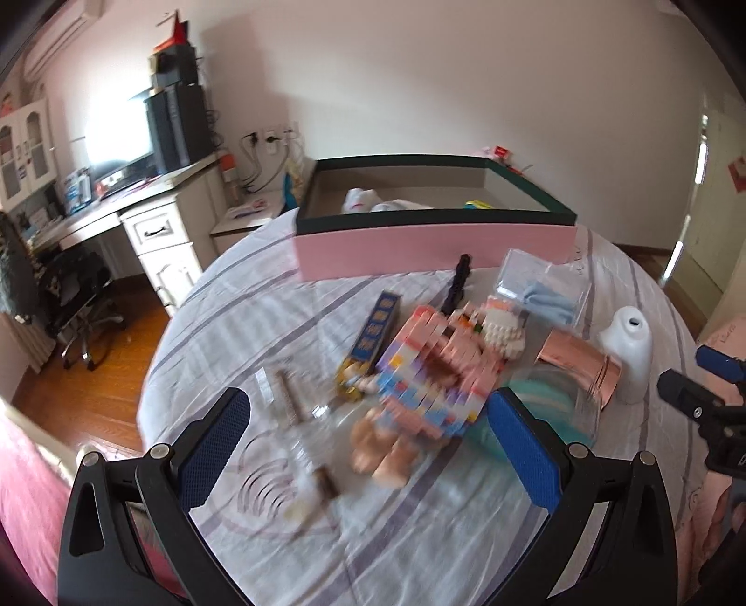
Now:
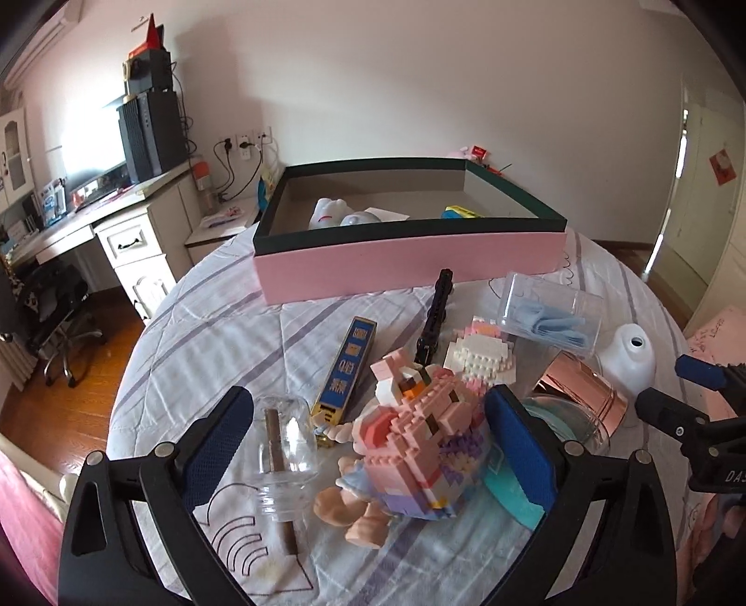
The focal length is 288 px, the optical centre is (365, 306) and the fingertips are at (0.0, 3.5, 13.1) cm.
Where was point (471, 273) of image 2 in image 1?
[488, 261]
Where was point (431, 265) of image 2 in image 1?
[452, 251]
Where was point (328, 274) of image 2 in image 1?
[360, 255]
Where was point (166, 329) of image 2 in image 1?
[206, 301]
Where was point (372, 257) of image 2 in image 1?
[399, 241]
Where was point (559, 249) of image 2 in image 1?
[570, 242]
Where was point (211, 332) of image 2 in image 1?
[250, 303]
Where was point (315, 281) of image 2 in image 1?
[347, 261]
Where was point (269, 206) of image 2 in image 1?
[304, 194]
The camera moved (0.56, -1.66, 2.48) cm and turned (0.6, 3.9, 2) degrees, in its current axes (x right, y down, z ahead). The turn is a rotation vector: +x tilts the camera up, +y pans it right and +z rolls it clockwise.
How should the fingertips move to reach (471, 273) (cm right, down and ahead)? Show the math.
Match in image 1: (488, 261)
Lens distortion: too large to triangulate
Depth: about 23.6 cm
Right of the camera: about 9.1 cm
Down from the camera: about -2.8 cm
Offset = (right, down, depth) - fingertips = (9.1, -2.8, 23.6) - (0.0, 3.5, 13.1) = (9.1, -6.3, 10.5) cm
Between the fingers? no
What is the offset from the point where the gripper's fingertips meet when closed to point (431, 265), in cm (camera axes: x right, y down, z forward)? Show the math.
Match in image 1: (452, 251)
Lens distortion: too large to triangulate
Depth: about 22.5 cm
Right of the camera = (x - centre x) * depth / focal length = (431 - 365) * 22.5 / 288 = 5.2 cm
Down from the camera = (y - centre y) * depth / focal length = (265 - 306) * 22.5 / 288 = -3.2 cm
Offset = (right, down, depth) - fingertips = (5.2, -3.2, 22.5) - (0.0, 3.5, 13.1) = (5.2, -6.7, 9.4) cm
Between the fingers? no
